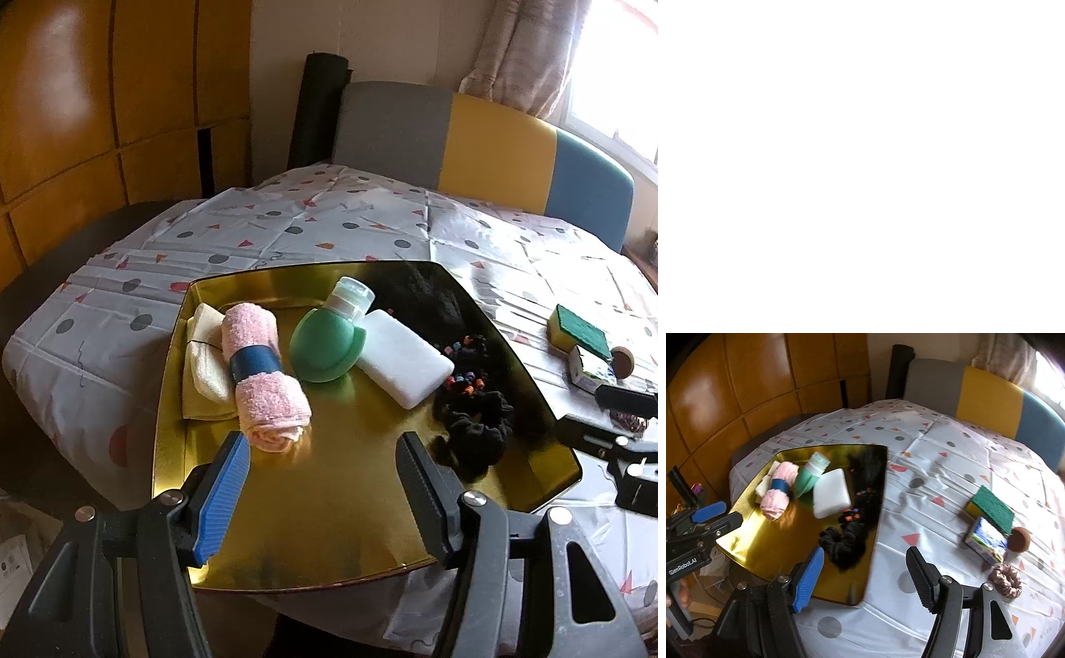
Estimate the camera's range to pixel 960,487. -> ~10.8 in
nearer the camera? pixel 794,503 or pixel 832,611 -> Pixel 832,611
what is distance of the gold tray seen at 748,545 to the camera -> ~8.7 in
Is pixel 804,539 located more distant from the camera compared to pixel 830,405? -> No
